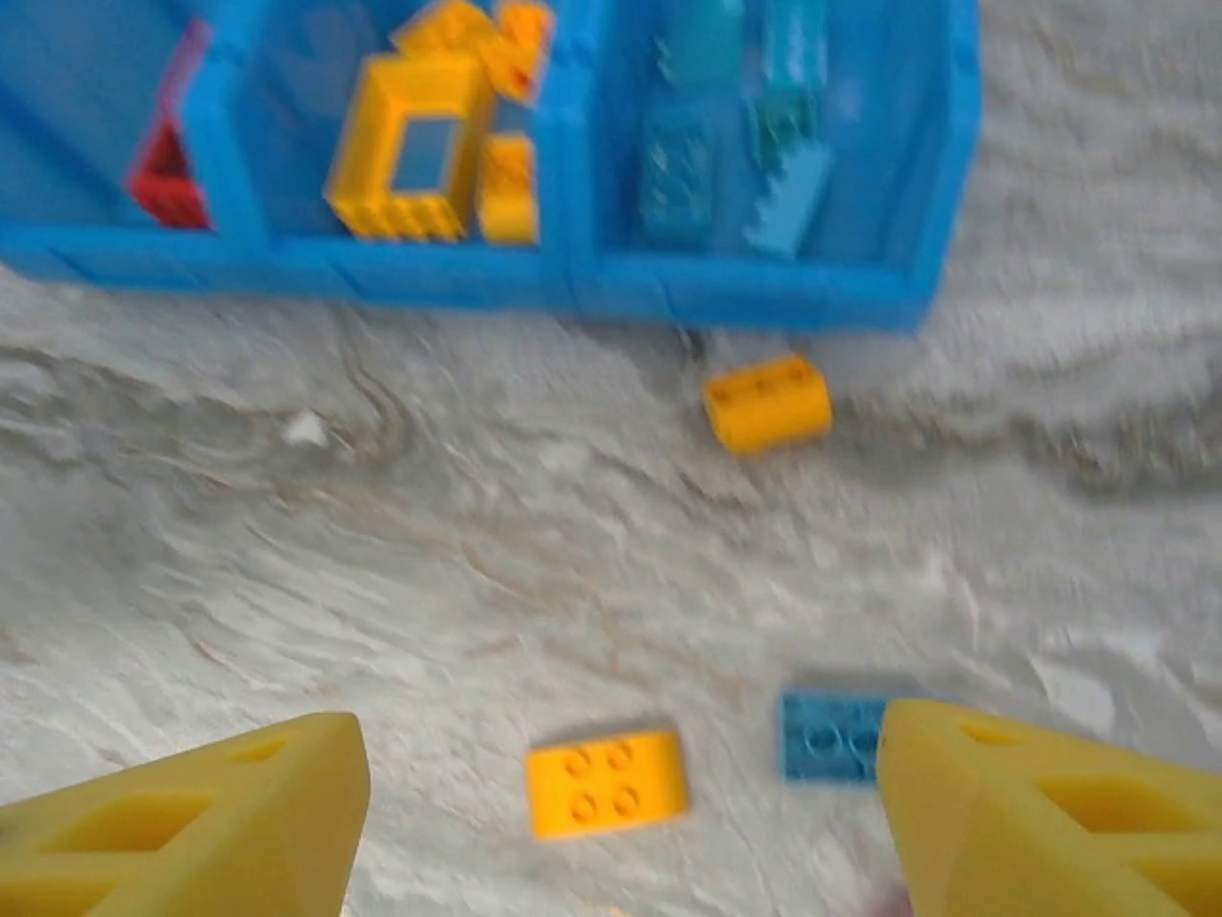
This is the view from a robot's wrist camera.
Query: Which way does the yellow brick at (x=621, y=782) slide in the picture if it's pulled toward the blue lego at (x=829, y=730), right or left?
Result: Right.
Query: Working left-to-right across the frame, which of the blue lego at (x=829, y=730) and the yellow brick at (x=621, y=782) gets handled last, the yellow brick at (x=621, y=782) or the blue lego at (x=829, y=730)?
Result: The blue lego.
